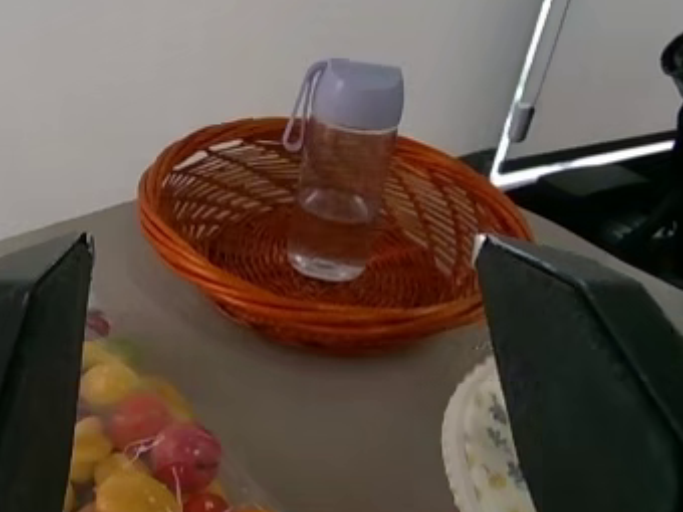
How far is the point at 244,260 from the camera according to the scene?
1.779ft

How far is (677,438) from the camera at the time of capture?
0.07m

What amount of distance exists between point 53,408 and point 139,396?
1.008ft

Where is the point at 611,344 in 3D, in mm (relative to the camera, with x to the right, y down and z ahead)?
(24, 8, 76)

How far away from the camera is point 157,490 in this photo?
0.33 meters

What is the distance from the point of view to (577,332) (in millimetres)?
81

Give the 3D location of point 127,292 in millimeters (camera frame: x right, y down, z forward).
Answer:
(-149, 25, 539)

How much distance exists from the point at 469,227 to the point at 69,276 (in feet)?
1.59

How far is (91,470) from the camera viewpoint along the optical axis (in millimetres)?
328

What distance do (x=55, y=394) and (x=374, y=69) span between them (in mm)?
413

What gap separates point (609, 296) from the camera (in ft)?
0.27

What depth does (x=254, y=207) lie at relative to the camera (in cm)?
59.4

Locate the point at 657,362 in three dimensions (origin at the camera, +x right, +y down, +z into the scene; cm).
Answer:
(2.7, 0.9, 7.4)

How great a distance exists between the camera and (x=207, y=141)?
1.845 ft

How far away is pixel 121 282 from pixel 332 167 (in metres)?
0.18

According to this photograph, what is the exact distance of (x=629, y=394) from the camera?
0.07 metres
